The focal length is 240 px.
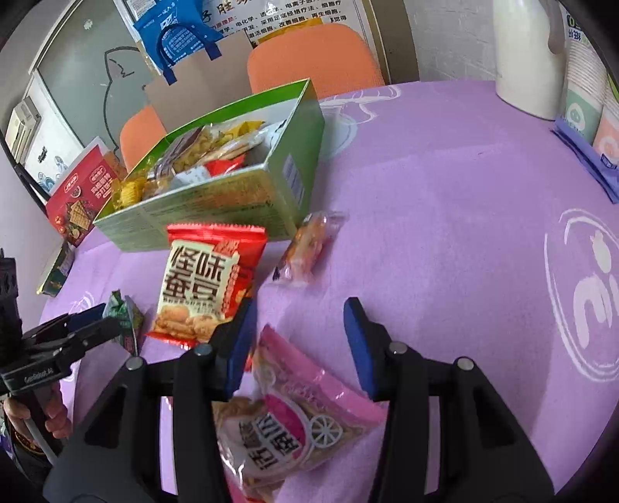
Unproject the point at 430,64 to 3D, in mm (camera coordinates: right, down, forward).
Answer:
(457, -635, 557)

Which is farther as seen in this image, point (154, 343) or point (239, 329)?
point (154, 343)

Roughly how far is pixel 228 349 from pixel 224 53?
2.545ft

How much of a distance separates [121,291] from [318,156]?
0.266 m

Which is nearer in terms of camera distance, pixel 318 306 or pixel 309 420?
pixel 309 420

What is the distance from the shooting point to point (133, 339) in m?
0.151

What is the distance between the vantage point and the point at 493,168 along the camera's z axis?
153mm

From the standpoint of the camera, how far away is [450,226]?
0.138 meters

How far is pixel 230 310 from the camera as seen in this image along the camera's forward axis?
0.141m

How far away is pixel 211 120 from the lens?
0.975ft

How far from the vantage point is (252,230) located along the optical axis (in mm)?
151

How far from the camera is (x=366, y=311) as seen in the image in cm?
12.7

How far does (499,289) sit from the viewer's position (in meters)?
0.100

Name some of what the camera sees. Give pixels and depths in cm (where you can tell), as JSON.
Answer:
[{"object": "pink packet", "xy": [297, 418]}, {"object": "small clear orange packet", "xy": [306, 248]}, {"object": "red packet", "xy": [206, 278], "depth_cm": 14.3}]

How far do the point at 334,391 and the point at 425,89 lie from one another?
0.398 meters

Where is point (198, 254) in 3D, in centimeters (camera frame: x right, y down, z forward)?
(-6.5, 0.6, 14.4)

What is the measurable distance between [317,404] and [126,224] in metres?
0.234

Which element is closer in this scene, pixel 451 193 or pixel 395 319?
pixel 395 319
